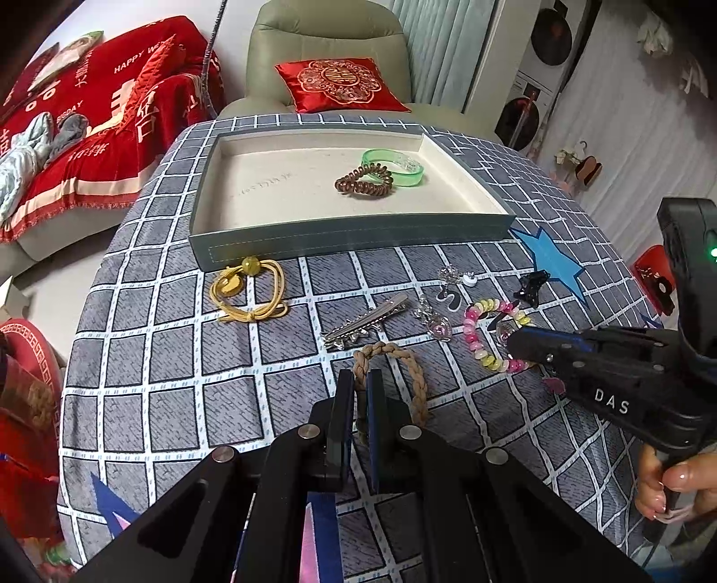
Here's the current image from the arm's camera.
Prompt: Estimate how far from the lens the point at <395, 370> is. (in metres)
Response: approximately 0.160 m

Prompt: Compute the depth of the point at <247, 106> in camera coordinates. (in metres)
Response: approximately 0.591 m

Prompt: Guess how far the point at <357, 207> is from the lens. (in metres)
Response: approximately 0.243 m

